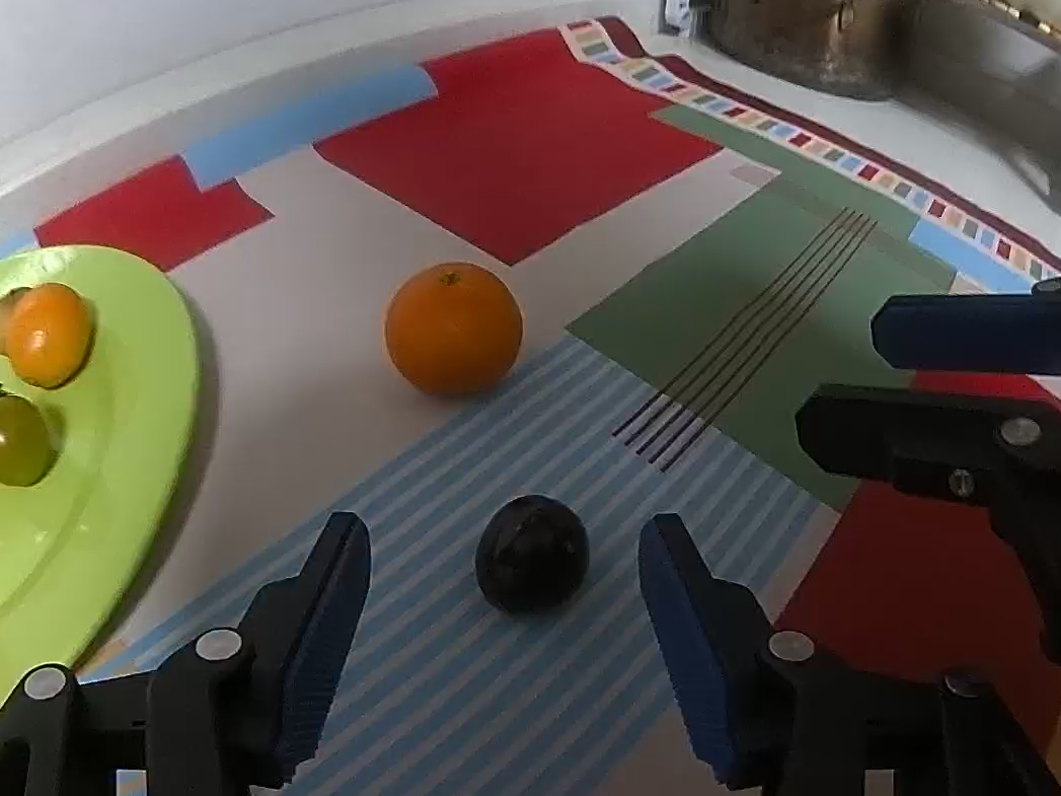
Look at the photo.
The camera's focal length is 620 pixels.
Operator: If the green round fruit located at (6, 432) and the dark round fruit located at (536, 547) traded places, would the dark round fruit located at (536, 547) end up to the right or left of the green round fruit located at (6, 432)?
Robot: left
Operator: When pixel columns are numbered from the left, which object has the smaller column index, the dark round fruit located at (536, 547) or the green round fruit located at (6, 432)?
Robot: the green round fruit
